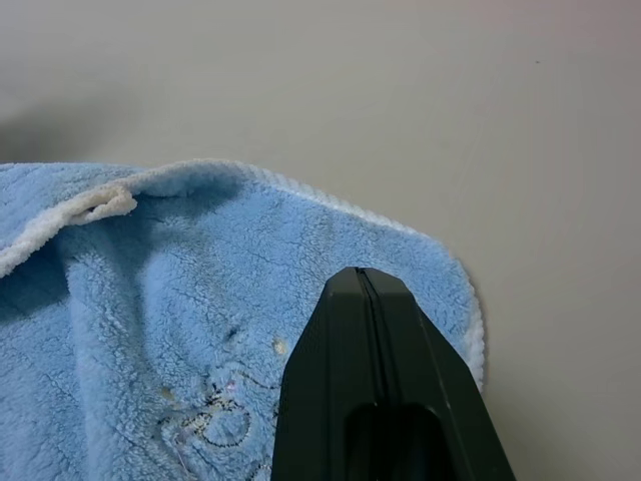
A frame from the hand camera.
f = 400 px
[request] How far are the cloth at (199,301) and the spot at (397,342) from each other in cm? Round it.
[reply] 9
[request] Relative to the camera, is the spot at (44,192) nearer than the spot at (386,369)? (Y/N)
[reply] N
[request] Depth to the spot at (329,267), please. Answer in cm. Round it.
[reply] 15
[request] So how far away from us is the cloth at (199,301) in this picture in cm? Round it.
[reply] 13
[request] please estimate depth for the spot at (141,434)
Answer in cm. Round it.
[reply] 10
